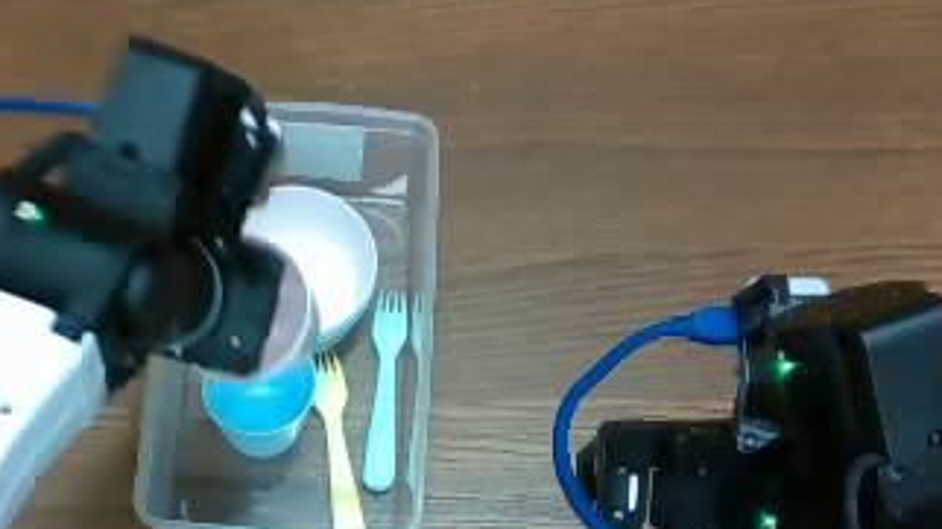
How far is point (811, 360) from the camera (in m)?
0.483
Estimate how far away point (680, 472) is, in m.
0.582
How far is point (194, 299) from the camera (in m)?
0.616
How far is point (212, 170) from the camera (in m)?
0.579
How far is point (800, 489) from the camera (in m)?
0.537
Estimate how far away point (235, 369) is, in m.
0.671
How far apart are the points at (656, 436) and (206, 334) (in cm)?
22.5
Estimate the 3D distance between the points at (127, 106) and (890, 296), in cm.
30.5
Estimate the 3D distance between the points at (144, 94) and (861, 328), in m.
0.291
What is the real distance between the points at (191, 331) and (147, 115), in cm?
12.5
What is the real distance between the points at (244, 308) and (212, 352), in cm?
2.7
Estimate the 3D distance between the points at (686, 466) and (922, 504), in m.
0.125
